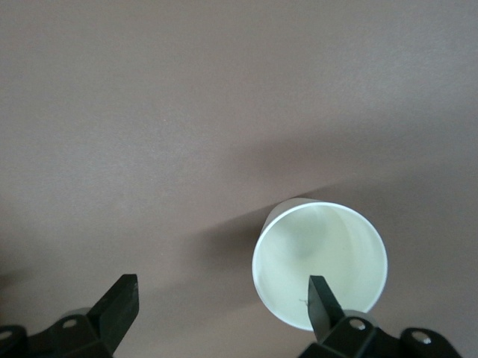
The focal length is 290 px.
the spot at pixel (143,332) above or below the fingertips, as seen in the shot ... Below.
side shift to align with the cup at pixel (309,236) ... Right by 68 millimeters.
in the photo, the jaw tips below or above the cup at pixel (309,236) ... Below.
